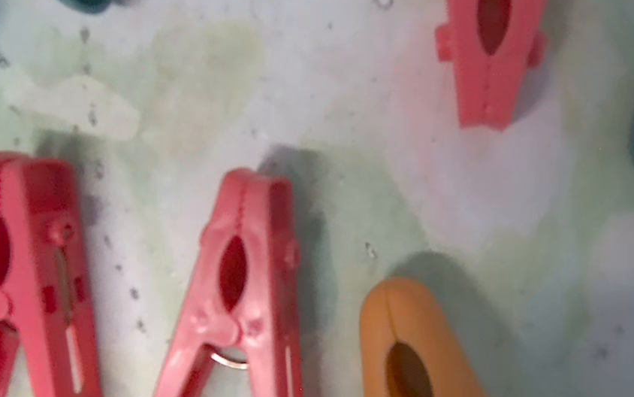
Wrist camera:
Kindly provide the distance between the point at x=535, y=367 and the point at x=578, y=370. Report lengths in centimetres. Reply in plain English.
I get 0.7 cm.
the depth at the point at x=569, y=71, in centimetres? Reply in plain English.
That's 8.1 cm.
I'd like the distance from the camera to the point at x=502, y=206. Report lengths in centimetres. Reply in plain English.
Close to 8.5 cm.
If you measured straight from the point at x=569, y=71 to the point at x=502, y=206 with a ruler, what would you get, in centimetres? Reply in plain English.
Just about 2.3 cm.
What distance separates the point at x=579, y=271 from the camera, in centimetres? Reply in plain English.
About 8.2 cm.
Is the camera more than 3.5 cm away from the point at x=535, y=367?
Yep
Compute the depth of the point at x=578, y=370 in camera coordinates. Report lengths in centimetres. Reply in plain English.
Around 8.4 cm.
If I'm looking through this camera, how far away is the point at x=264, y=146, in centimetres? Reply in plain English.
About 9.6 cm.
